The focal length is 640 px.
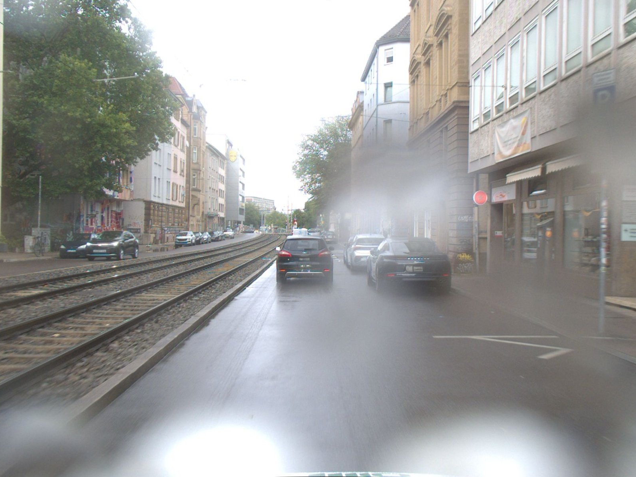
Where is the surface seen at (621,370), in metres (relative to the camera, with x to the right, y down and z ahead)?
(3.42, 1.41, 7.19)

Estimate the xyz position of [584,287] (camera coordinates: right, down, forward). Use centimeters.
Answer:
(626, 109, 1500)

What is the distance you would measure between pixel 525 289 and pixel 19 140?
44.1 m

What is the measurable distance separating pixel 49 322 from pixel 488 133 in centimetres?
1482

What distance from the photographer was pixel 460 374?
278 inches

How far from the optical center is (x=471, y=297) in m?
15.3

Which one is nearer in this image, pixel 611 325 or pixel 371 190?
pixel 611 325

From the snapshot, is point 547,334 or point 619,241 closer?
point 547,334

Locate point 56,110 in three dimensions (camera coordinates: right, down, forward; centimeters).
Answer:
(-1643, -769, 4054)

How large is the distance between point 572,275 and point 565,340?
7.11 metres

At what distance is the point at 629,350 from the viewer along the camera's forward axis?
8.26 meters

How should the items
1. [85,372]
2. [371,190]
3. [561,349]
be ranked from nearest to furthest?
[85,372] → [561,349] → [371,190]

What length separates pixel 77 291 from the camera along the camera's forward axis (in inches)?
635

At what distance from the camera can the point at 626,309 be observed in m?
12.0

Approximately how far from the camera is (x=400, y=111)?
2138 inches

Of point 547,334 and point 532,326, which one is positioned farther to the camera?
point 532,326

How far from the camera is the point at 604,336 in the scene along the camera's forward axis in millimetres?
9387

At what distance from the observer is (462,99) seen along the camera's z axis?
25.8 metres

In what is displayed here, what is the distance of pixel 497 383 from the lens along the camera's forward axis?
22.1ft

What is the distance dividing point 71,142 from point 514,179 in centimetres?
3266

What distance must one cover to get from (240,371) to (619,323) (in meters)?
6.71

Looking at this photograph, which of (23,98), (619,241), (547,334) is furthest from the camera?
(23,98)

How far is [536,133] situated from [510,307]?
5749mm
